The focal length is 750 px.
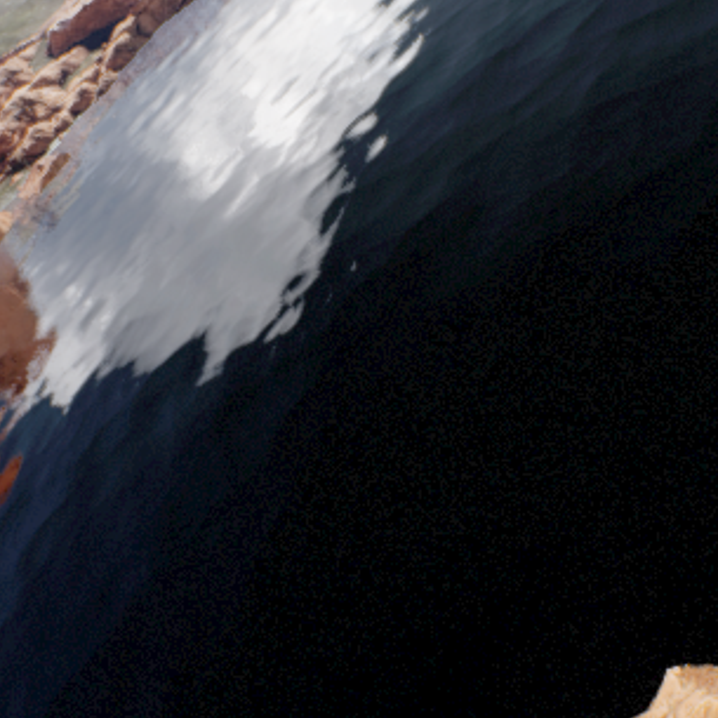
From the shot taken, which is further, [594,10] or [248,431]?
[594,10]

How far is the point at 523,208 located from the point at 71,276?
172 feet

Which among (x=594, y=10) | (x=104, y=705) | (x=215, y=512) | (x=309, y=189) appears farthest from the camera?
(x=309, y=189)

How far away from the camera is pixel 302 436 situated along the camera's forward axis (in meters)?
37.3

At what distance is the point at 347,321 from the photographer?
40.9 metres

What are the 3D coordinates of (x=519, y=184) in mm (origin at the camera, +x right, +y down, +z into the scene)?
(8036, -9167, 39105)

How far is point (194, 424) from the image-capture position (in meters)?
43.6

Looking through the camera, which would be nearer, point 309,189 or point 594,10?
point 594,10

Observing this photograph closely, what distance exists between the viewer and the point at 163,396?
47.8 metres

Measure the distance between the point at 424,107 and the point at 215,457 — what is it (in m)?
27.4

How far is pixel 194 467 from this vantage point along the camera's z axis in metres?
41.2

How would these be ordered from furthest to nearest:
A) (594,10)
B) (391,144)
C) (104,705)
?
(391,144), (594,10), (104,705)

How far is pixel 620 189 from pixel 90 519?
33668 mm

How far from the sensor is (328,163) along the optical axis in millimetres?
54116

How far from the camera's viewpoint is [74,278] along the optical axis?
7331 cm

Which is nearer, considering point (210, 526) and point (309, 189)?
point (210, 526)

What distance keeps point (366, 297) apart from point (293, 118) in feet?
97.1

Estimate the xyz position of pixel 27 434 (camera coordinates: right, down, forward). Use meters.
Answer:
(-25.89, 5.65, 56.94)

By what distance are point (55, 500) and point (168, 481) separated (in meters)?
11.2

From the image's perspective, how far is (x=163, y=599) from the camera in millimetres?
36221

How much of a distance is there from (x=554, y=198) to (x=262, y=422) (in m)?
18.4

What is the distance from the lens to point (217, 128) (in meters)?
75.3

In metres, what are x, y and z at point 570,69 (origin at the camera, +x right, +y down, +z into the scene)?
(11.84, -16.64, 42.65)
